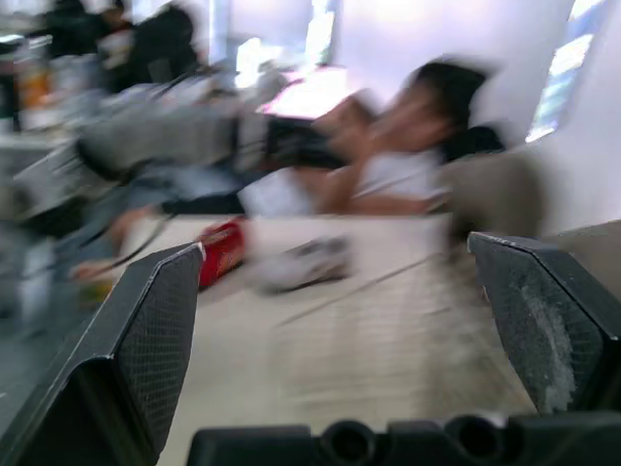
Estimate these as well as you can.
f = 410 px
The depth of the spot at (x=549, y=360) is 70 millimeters.
Seen from the camera, the spot at (x=565, y=299) lies at a depth of 67 millimeters.
Given the spot at (x=62, y=163) and the spot at (x=188, y=286), the farther one from the lens is the spot at (x=62, y=163).
